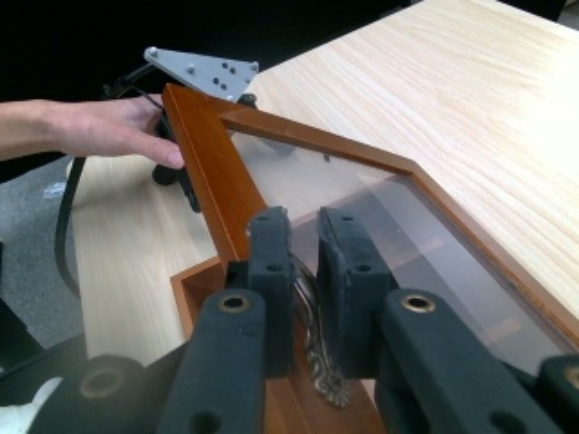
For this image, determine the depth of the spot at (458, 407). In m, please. roughly 0.052 m
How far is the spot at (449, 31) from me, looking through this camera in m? roughly 0.512 m
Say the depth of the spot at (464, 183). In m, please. roughly 0.357 m
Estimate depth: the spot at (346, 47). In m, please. roughly 0.534 m
